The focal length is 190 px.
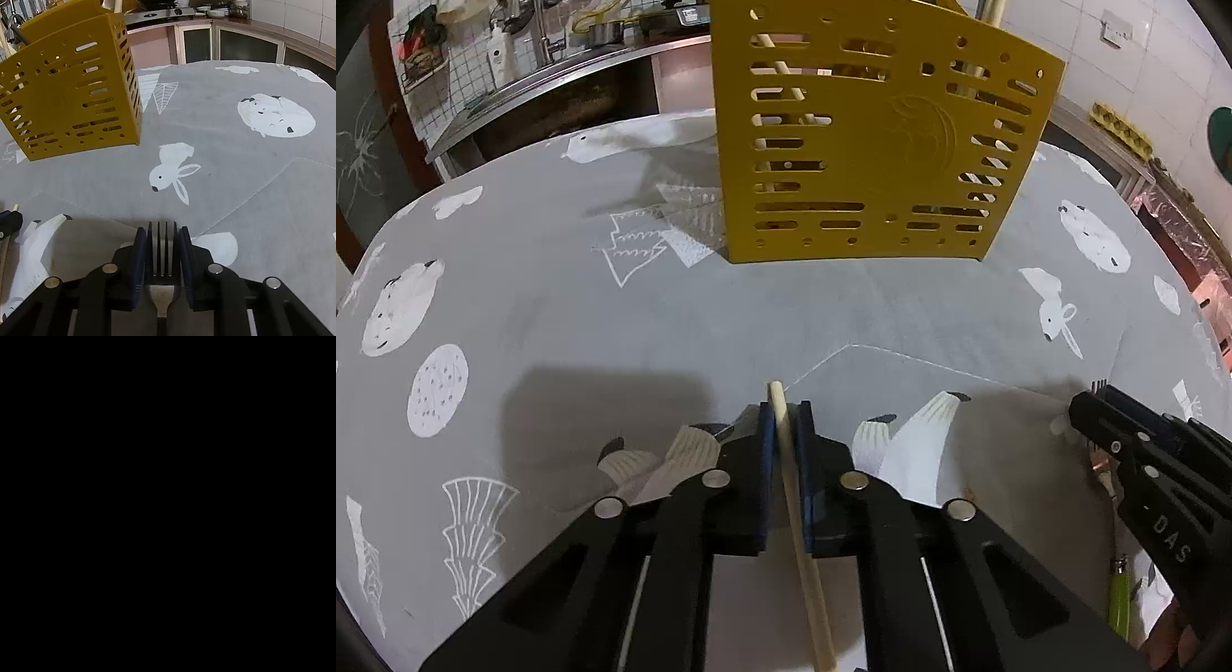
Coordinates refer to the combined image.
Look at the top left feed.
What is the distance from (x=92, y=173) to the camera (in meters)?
0.17

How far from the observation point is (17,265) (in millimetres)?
112

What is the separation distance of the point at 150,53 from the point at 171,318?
1265 mm

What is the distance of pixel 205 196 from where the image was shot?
0.478 feet

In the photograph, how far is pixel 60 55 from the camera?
0.390 ft

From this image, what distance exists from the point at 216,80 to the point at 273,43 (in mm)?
953

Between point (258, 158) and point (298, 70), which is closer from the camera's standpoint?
point (258, 158)

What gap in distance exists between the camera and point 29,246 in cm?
12.5

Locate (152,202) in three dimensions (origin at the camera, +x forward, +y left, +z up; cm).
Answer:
(14.7, 1.2, -2.7)

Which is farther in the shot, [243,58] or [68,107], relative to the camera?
[243,58]

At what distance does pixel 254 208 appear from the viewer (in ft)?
0.44

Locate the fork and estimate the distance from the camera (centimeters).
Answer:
[162, 292], 9.9 centimeters

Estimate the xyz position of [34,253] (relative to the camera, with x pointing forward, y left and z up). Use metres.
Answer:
(0.121, 0.111, -0.069)

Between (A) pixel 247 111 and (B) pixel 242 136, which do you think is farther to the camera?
(A) pixel 247 111

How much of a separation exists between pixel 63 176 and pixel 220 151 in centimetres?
15.5

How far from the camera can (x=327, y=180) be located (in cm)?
14.1

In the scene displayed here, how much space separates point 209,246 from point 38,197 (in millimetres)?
164

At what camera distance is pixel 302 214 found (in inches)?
4.87
